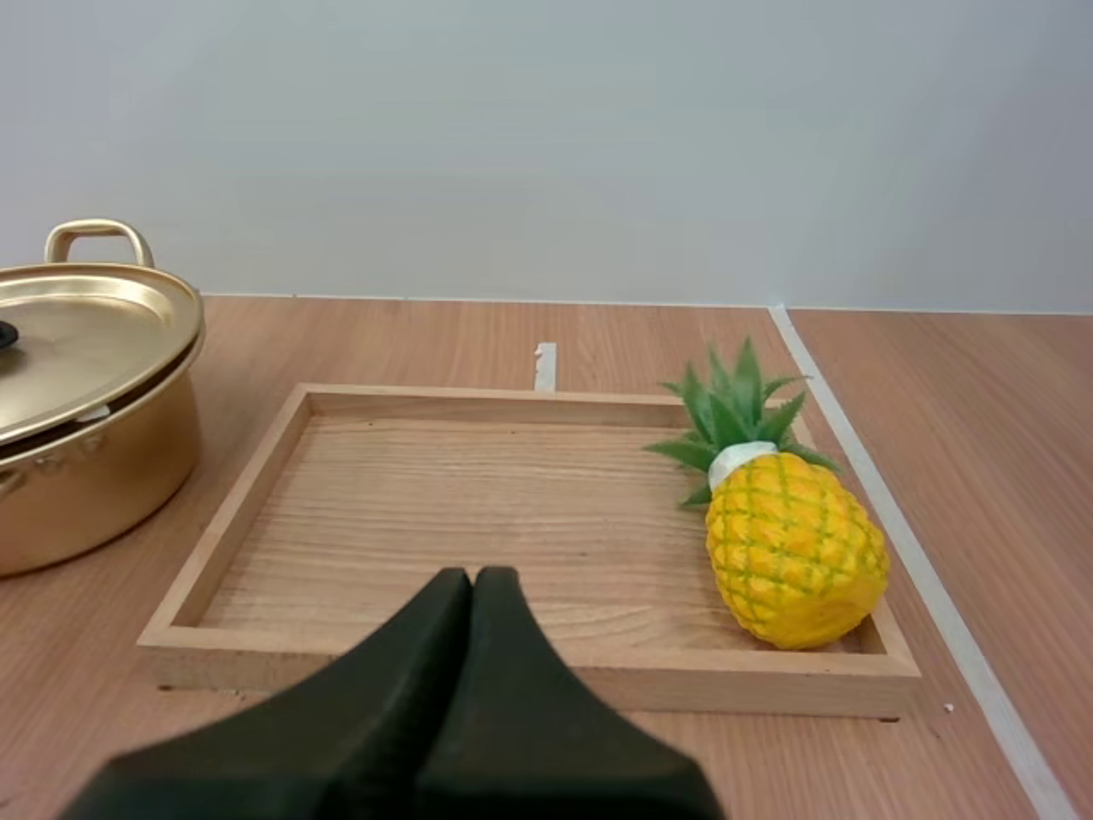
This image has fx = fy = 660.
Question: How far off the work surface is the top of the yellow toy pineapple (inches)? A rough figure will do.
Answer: 3 inches.

